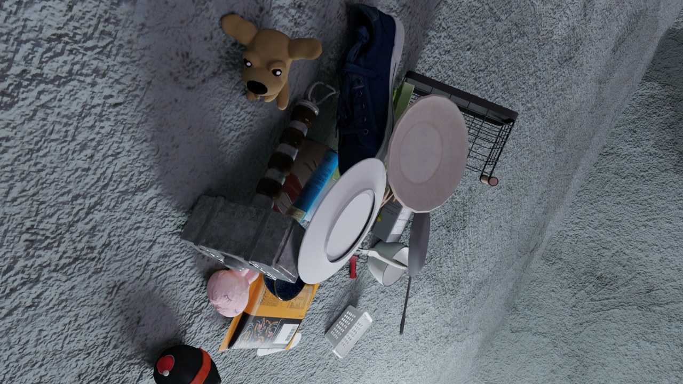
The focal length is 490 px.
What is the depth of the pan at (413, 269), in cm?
122.2
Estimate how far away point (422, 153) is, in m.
0.773
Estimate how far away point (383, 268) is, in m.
1.184
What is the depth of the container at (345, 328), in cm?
124.6
